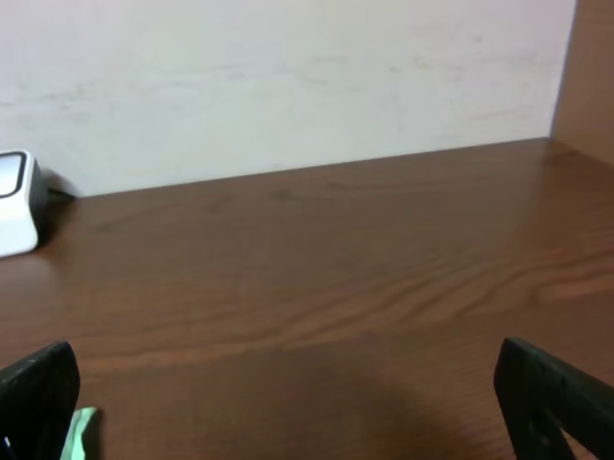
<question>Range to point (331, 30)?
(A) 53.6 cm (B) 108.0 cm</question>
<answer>(A)</answer>
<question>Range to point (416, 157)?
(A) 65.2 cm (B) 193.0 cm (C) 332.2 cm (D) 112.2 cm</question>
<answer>(A)</answer>
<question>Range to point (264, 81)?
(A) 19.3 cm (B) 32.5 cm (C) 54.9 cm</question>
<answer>(C)</answer>
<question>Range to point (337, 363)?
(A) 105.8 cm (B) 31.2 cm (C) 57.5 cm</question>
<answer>(B)</answer>
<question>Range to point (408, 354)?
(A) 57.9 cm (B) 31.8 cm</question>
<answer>(B)</answer>
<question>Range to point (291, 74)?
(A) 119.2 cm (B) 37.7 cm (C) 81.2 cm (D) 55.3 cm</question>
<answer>(D)</answer>
